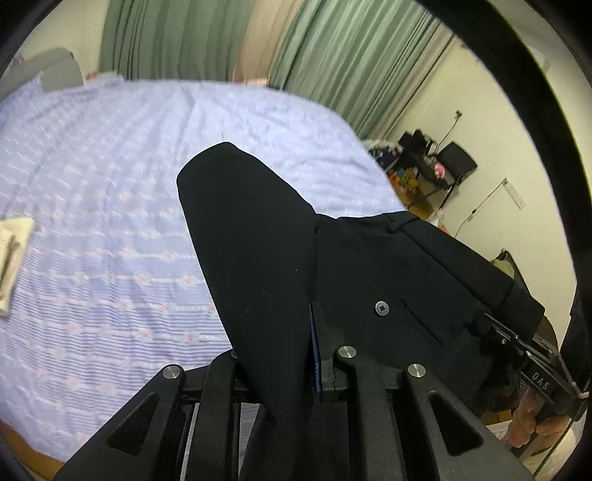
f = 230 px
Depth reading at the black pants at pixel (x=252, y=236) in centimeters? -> 12.7 cm
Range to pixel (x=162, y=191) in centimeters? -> 46.1 cm
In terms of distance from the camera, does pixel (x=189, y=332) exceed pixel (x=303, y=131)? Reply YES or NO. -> NO
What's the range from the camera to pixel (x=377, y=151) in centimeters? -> 214.2 cm
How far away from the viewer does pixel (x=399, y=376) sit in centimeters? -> 7.0 cm
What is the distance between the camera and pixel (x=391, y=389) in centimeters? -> 6.5 cm
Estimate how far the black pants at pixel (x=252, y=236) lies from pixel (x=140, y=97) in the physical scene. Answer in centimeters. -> 117.5 cm
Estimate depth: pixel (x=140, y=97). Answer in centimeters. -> 71.4 cm
